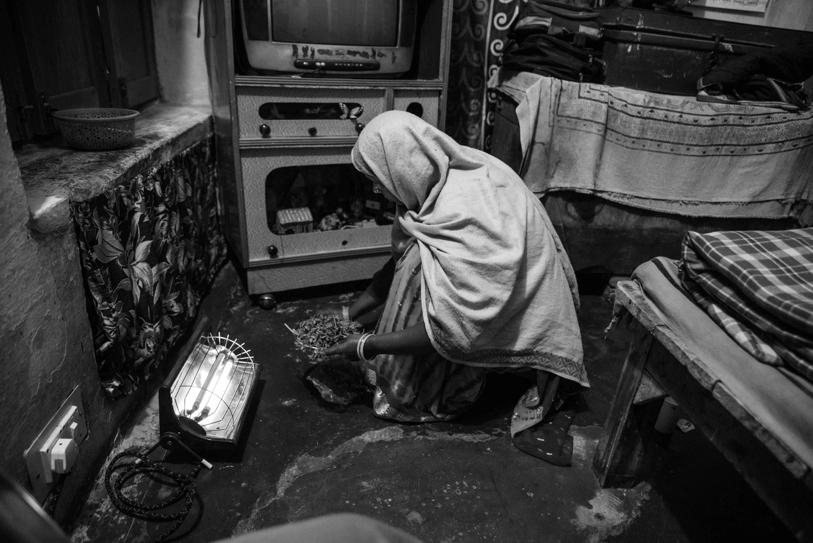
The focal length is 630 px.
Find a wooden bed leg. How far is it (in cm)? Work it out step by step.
Pixel: (627, 422)
Edge pixels: (615, 485), (643, 328)
Size in the image = √((643 − 615)² + (485 − 328)²) = 159 px
True size ≈ 35.6 cm
Distance from the camera = focal length × true size ÷ size in the image = 630 × 35.6 ÷ 159 = 141.1 cm
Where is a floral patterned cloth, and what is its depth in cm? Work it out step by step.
Pixel: (150, 262)
Edge pixels: (108, 393), (186, 150)
Size in the image = √((186 − 108)² + (393 − 150)²) = 255 px
True size ≈ 62.2 cm
Distance from the camera = focal length × true size ÷ size in the image = 630 × 62.2 ÷ 255 = 153.7 cm
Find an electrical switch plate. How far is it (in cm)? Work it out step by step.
Pixel: (56, 445)
Edge pixels: (34, 497), (81, 391)
Size in the image = √((81 − 34)² + (497 − 391)²) = 116 px
True size ≈ 22.2 cm
Distance from the camera = focal length × true size ÷ size in the image = 630 × 22.2 ÷ 116 = 120.6 cm
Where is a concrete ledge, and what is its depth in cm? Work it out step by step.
Pixel: (104, 166)
Edge pixels: (28, 198), (210, 114)
Size in the image = √((210 − 28)² + (198 − 114)²) = 200 px
True size ≈ 46.7 cm
Distance from the camera = focal length × true size ÷ size in the image = 630 × 46.7 ÷ 200 = 147.1 cm
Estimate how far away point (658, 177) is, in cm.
214.6
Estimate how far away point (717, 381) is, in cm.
103.8
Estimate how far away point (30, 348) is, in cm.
113.4
